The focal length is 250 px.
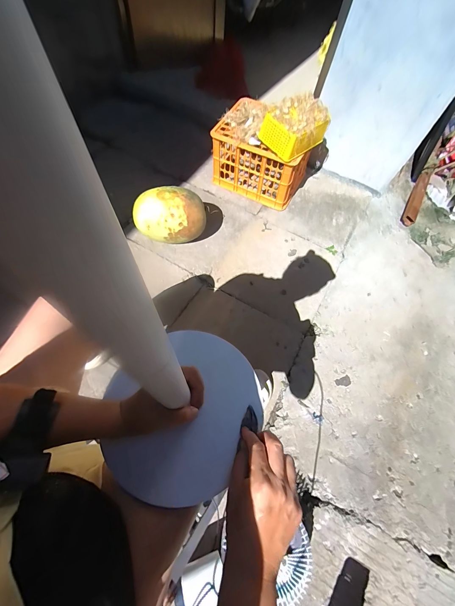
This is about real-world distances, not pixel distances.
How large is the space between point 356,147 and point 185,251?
1.071 metres

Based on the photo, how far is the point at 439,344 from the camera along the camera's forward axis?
3.573 ft

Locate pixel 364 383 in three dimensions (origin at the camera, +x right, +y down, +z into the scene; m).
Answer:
(0.537, 0.314, 0.990)

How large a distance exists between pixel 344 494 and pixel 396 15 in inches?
66.69

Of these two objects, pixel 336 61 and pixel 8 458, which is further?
pixel 336 61

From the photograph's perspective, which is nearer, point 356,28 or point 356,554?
point 356,554

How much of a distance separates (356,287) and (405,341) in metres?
0.304

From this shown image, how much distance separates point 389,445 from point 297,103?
1410 mm

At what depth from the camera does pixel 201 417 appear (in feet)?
1.242

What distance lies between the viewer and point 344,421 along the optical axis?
907 millimetres

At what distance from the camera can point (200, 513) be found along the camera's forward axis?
2.198 ft

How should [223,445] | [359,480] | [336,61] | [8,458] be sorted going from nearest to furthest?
[8,458], [223,445], [359,480], [336,61]

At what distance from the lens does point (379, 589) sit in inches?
25.86

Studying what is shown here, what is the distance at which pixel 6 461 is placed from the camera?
258mm

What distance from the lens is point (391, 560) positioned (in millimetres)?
687

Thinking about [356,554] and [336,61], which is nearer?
[356,554]

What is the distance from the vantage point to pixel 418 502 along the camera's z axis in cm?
77.7

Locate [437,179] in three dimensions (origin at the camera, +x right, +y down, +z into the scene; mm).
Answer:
(1332, -783, 1603)

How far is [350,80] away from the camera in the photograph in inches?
45.19

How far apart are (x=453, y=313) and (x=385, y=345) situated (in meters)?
0.393

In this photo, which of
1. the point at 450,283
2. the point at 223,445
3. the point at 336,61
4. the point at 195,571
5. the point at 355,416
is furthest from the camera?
the point at 450,283

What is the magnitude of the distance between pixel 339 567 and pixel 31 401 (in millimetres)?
879

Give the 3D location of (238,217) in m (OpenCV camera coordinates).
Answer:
(0.058, -0.456, 1.350)
